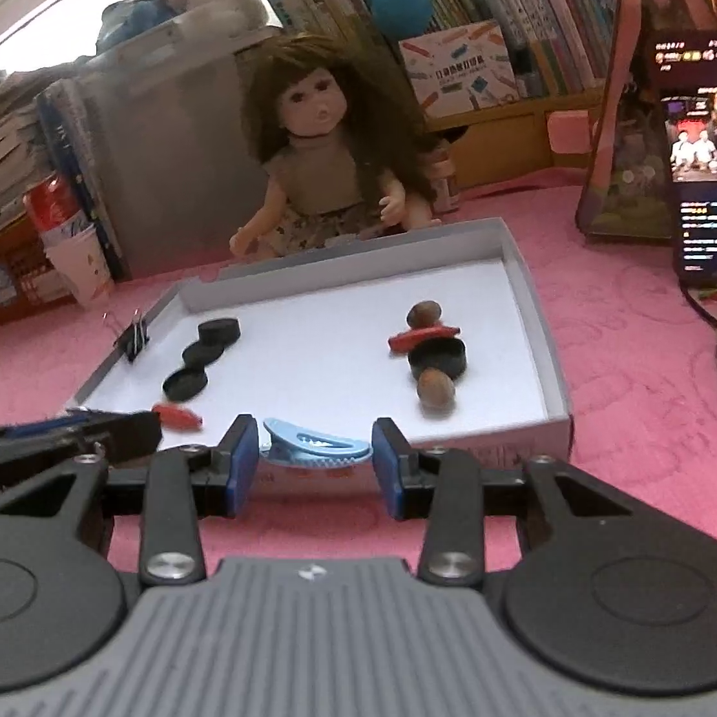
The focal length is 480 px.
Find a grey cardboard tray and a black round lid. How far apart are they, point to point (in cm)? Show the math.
Grey cardboard tray: pixel (310, 362), depth ≈ 32.4 cm
Black round lid: pixel (439, 353), depth ≈ 27.2 cm
Difference across the image ≈ 7.6 cm
Depth difference = 32.4 − 27.2 = 5.2 cm
Straight-line distance = √(difference across the image² + depth difference²) = √(7.6² + 5.2²) = 9.2 cm
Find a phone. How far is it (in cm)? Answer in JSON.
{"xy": [705, 204], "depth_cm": 23.1}
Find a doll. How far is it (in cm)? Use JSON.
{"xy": [338, 143], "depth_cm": 45.1}
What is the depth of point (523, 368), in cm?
25.0
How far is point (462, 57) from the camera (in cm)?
45.8
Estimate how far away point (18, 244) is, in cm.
62.6
